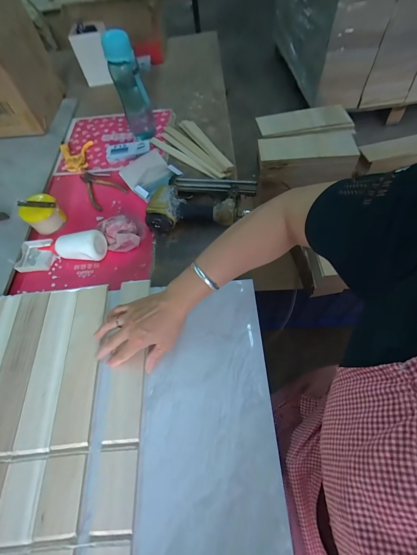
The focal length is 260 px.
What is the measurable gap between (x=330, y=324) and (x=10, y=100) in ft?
4.344

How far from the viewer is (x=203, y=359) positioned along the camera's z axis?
448 mm

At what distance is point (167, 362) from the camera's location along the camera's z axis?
446 millimetres

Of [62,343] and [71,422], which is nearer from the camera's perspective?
[71,422]

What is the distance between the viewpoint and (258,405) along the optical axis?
40.7 cm

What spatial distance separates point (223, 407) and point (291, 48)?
254.9 cm

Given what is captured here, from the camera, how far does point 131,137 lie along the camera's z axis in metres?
0.805

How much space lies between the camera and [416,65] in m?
1.595

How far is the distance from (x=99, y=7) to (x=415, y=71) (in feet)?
5.956

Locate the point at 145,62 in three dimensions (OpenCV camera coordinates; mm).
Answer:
(-236, -811, 989)

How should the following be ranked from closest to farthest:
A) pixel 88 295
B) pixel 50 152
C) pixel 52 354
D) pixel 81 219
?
pixel 52 354 < pixel 88 295 < pixel 81 219 < pixel 50 152

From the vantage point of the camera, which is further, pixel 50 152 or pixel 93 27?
pixel 93 27

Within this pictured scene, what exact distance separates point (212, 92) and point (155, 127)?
258mm

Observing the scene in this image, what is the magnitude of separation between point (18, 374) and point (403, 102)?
2.390m

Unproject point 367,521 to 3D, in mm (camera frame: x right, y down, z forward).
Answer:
(115, 177, 189)

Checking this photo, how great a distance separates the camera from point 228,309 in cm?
48.9

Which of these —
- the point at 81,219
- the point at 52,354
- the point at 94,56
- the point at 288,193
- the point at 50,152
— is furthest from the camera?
the point at 94,56

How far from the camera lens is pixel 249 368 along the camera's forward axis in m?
0.434

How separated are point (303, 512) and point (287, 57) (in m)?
2.725

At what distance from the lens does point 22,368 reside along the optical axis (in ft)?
1.485

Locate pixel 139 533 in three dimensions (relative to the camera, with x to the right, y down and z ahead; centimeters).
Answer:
(-8.8, 32.9, 34.0)

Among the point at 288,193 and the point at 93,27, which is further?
the point at 93,27

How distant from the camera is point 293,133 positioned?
0.810m
